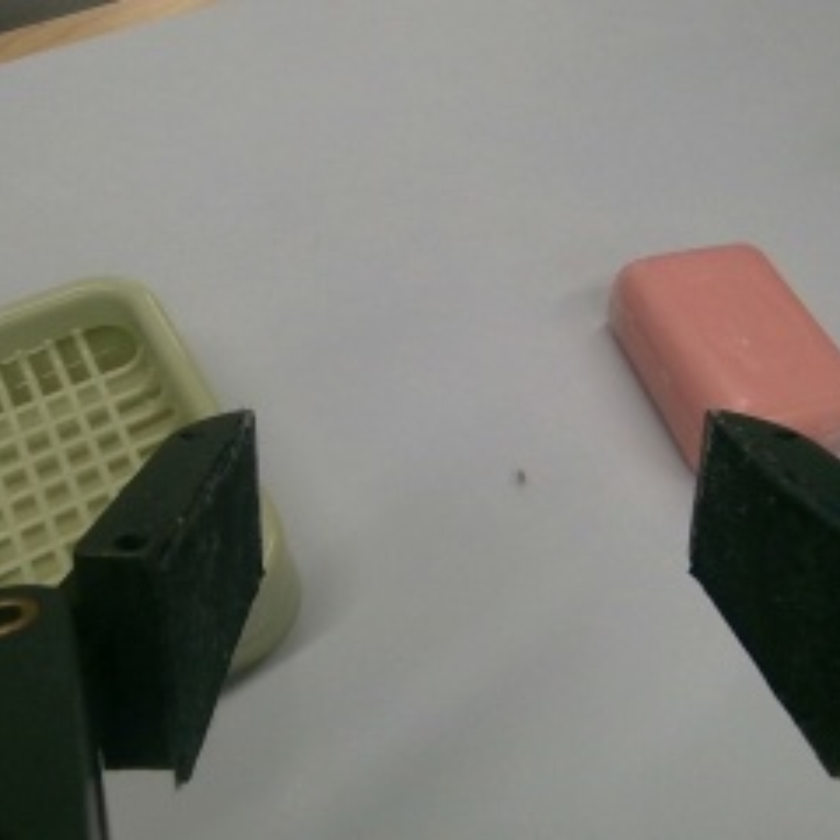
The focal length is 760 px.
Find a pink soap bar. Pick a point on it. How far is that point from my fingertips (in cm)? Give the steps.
Where the fingertips would meet: at (464, 470), depth ~ 11.4 cm
Pink soap bar: at (726, 344), depth ~ 22.9 cm
Forward = object depth - fingertip depth = 22.9 - 11.4 = 11.5 cm
Right of the fingertips ~ 8.9 cm
Down from the fingertips ~ -3.0 cm
Straight-line distance = sqrt(forward**2 + right**2 + down**2) = sqrt(11.5**2 + 8.9**2 + (-3.0)**2) = 14.8 cm
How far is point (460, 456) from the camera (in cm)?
23.5
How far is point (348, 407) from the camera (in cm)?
24.6
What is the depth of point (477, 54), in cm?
38.1
